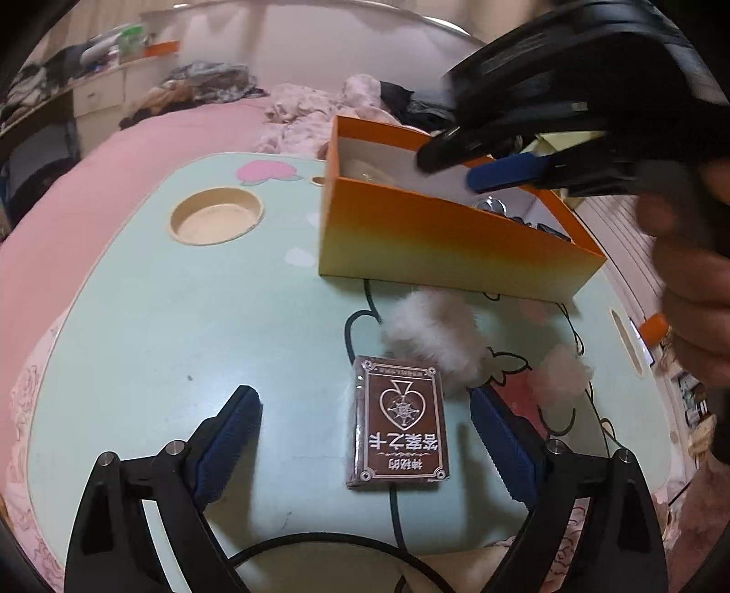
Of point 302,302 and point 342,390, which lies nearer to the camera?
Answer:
point 342,390
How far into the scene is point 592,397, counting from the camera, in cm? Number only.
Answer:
16.4
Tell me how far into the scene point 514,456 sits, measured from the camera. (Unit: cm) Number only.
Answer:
7.0
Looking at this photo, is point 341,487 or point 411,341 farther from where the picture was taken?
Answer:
point 411,341
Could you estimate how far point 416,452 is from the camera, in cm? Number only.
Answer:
9.9
